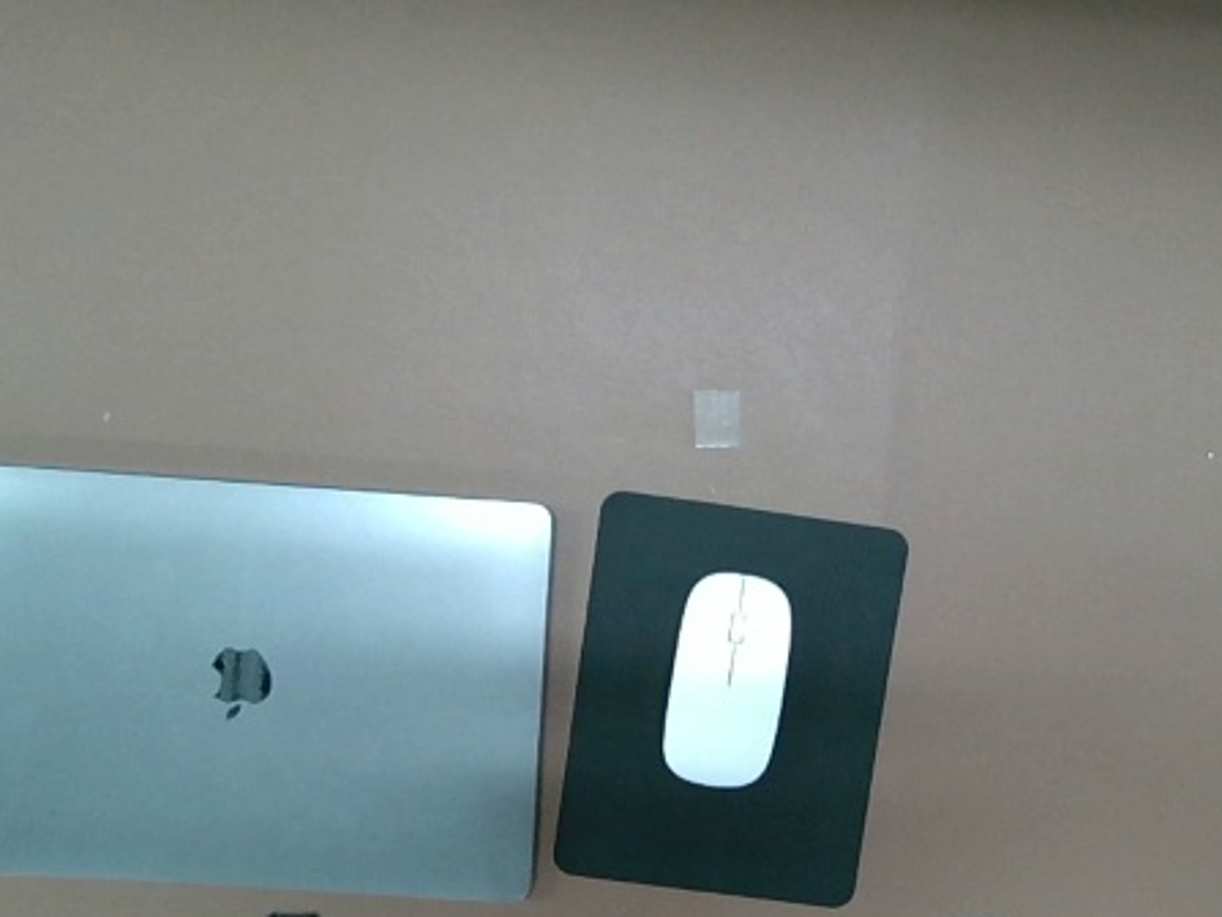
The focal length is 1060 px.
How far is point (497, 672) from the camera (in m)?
0.547
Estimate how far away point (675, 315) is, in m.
0.549
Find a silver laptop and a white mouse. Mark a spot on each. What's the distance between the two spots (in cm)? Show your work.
Silver laptop: pixel (249, 683), depth ~ 54.0 cm
White mouse: pixel (735, 634), depth ~ 56.1 cm
Gap in the image plane ~ 25.1 cm
Depth gap = 56.1 - 54.0 = 2.1 cm
Total distance = sqrt(gap in the image plane**2 + depth gap**2) = sqrt(25.1**2 + 2.1**2) = 25.2 cm
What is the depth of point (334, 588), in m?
0.539
